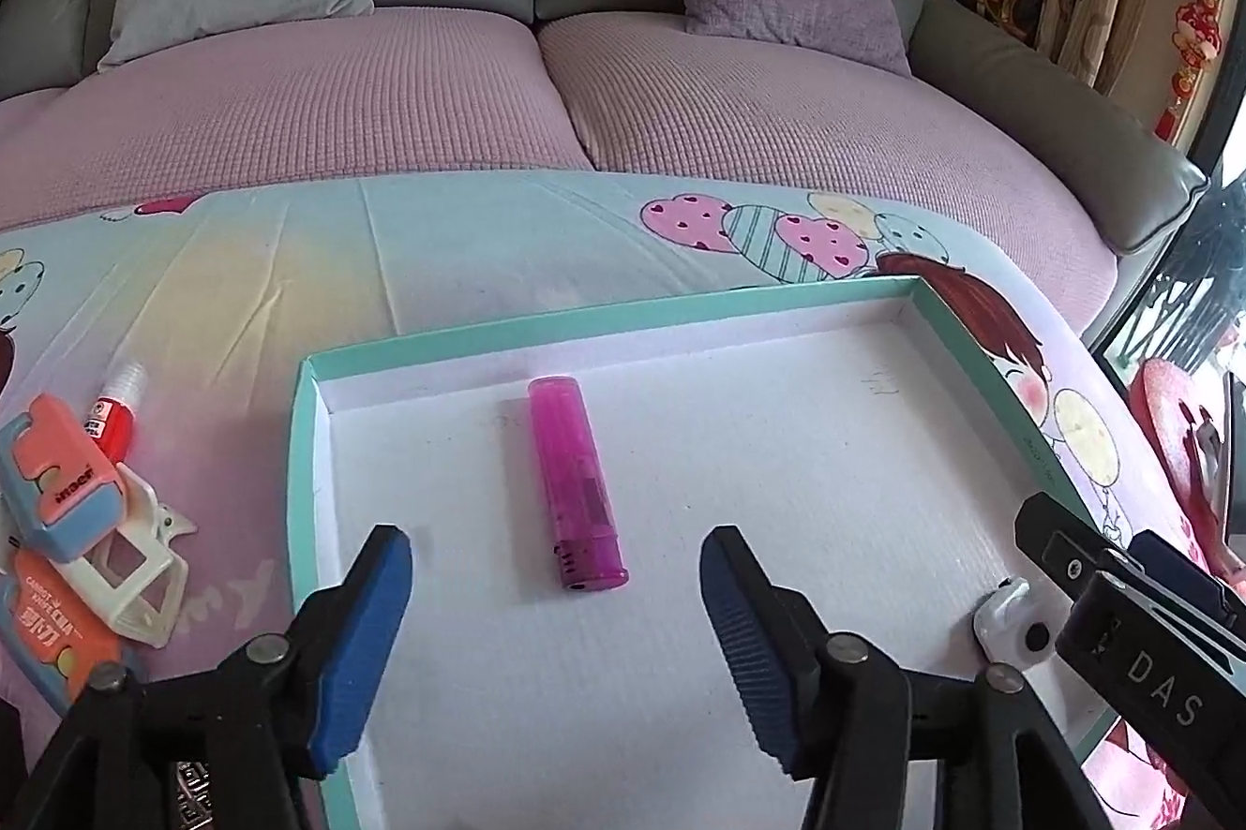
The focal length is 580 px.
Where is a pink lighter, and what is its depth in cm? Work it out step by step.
Position in the image: (574, 486)
Edges: (544, 491), (603, 476)
Size in the image = √((603 - 544)² + (491 - 476)²) = 61 px
True size ≈ 2.0 cm
Depth = focal length · true size / size in the image = 580 · 2.0 / 61 = 19.0 cm
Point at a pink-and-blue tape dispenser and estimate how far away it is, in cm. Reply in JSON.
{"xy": [58, 475], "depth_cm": 13.3}
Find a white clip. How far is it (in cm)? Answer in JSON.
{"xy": [121, 571], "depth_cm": 13.9}
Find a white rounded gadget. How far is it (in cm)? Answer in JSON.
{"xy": [1009, 615], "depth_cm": 15.5}
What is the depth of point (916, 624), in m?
0.164
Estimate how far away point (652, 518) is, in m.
0.189
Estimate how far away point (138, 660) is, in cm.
13.8
